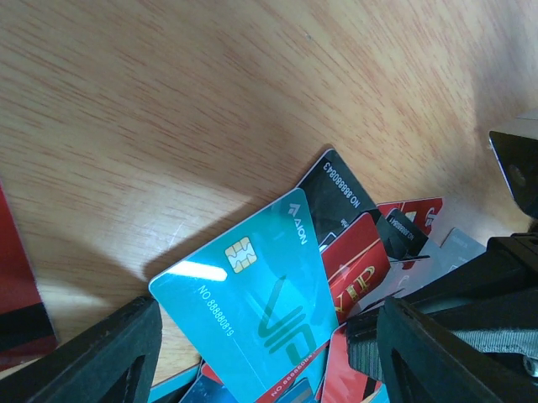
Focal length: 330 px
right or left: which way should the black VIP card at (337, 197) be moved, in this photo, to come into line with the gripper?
left
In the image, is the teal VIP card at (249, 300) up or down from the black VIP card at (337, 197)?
down
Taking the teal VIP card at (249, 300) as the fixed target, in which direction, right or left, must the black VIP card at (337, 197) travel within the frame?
left
